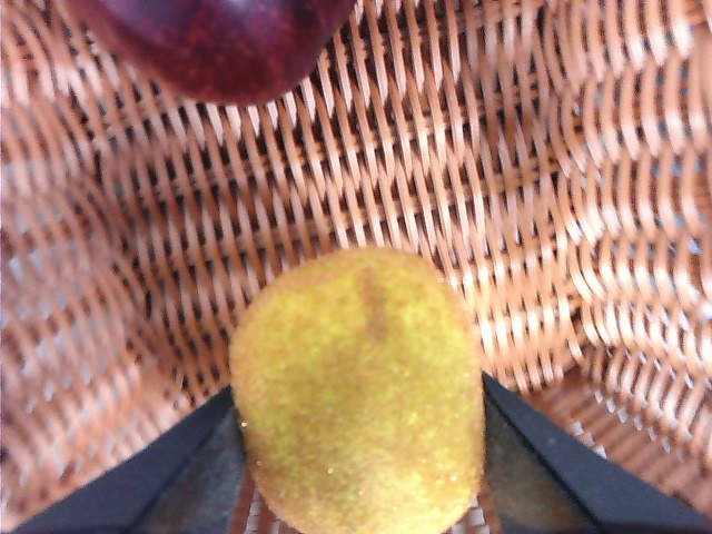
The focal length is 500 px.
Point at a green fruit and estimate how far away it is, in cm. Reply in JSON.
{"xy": [354, 362], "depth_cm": 9.2}
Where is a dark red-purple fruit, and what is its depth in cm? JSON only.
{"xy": [220, 50], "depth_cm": 9.0}
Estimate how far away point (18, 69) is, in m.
0.127
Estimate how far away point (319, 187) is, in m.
0.150
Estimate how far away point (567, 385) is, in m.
0.167
